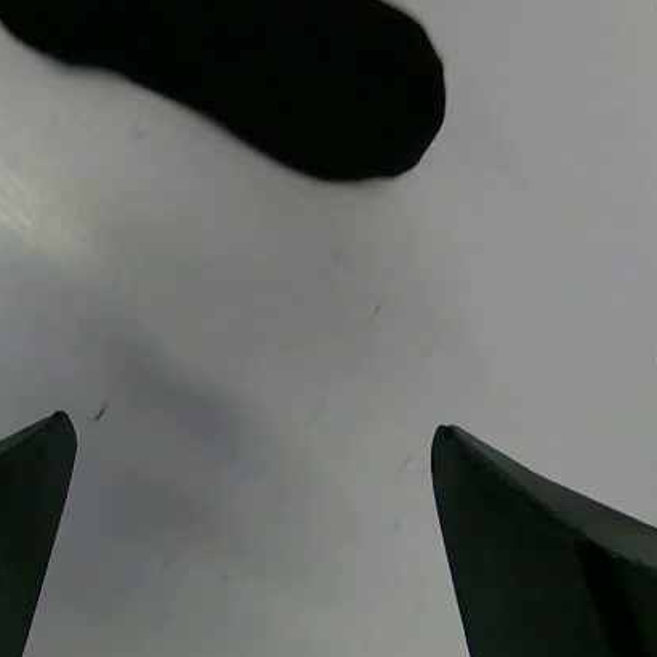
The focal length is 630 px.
distance, fingertips to the black sock located at (327,77) - 8 inches
